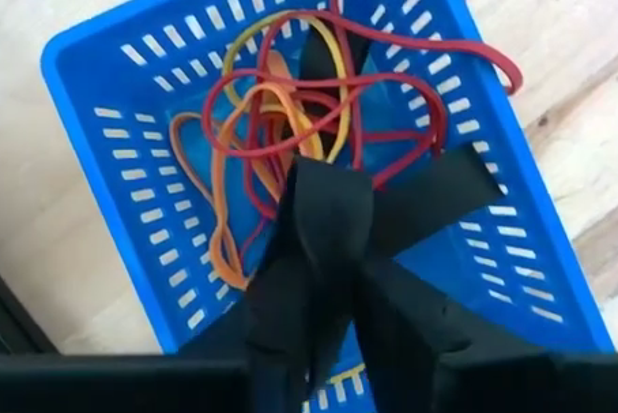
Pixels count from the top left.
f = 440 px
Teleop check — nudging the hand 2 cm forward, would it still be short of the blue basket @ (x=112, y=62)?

yes

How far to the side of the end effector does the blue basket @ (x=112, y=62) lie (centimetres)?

left 6.4

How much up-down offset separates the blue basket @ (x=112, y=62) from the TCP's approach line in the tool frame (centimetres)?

up 4.4

